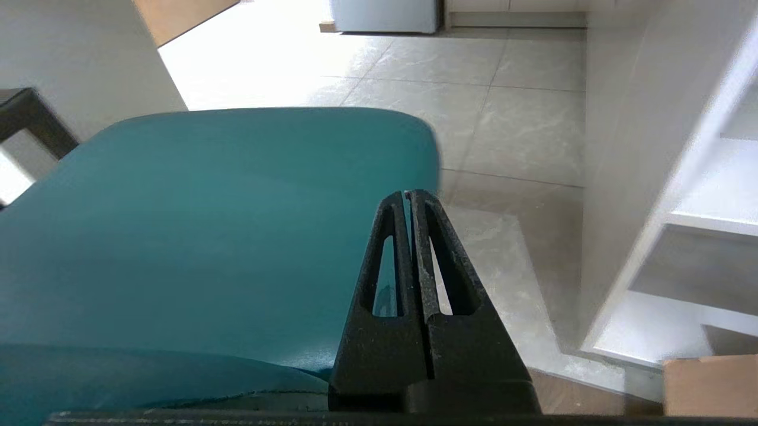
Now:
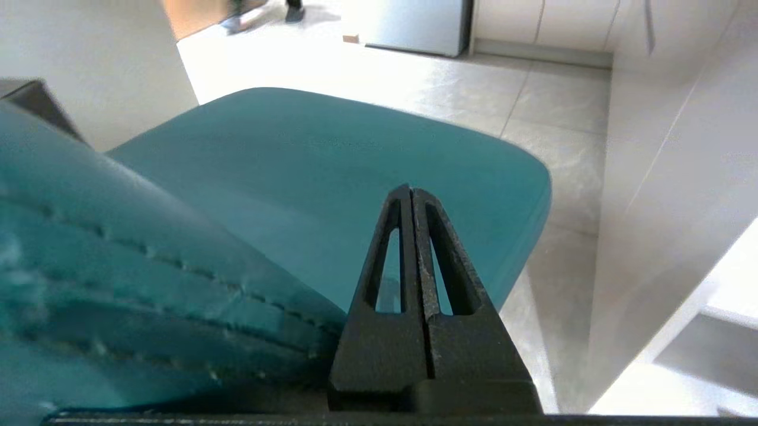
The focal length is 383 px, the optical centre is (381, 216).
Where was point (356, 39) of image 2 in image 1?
[333, 27]
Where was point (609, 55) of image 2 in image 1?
[582, 15]
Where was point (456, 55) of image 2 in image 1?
[433, 32]
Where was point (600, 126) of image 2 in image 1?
[580, 84]
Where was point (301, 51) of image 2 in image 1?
[280, 44]
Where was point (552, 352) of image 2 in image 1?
[549, 299]
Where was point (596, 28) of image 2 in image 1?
out of view
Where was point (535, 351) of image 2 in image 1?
[533, 299]
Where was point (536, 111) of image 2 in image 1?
[517, 77]
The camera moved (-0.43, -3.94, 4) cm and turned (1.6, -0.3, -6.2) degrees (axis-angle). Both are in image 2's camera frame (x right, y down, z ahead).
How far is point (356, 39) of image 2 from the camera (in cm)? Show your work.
In image 1: (333, 27)
Lens distortion: small
Without the rotation = (333, 27) rotated by (-1.6, 0.3, 6.2) degrees = (355, 36)
Disparity in y = 36 − 39 = -3 px, too small to triangulate
Depth ≈ 218.3 cm
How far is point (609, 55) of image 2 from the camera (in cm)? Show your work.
In image 1: (582, 15)
Lens distortion: small
Without the rotation = (582, 15) rotated by (-1.6, 0.3, 6.2) degrees = (602, 50)
Disparity in x = 602 − 609 = -7 px, too small to triangulate
Depth ≈ 171.4 cm
